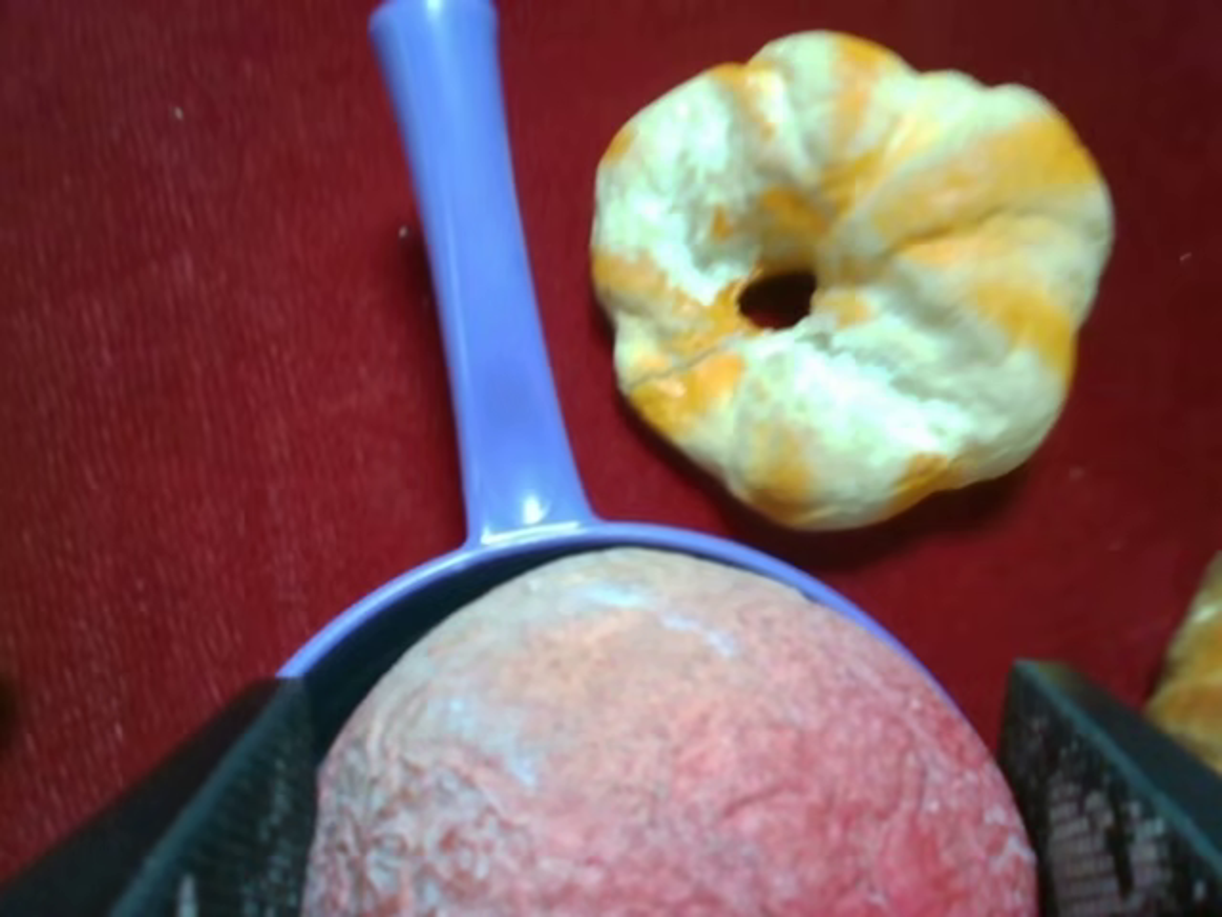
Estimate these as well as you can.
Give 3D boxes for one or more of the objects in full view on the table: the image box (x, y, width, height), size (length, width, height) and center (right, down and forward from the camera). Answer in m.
1. yellow brown toy bread: [592, 32, 521, 497], [0.101, 0.093, 0.046], [0.044, -0.034, 0.243] m

